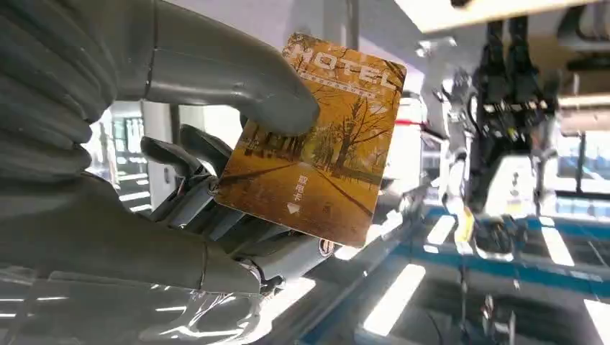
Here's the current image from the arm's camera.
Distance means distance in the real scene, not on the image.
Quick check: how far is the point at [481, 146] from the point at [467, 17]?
163 cm
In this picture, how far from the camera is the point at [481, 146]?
186 cm
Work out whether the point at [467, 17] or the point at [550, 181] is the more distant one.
the point at [550, 181]
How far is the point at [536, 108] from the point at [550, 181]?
44 cm
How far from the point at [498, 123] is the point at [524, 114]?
16 cm
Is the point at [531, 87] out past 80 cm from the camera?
yes
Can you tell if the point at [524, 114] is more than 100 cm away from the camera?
yes
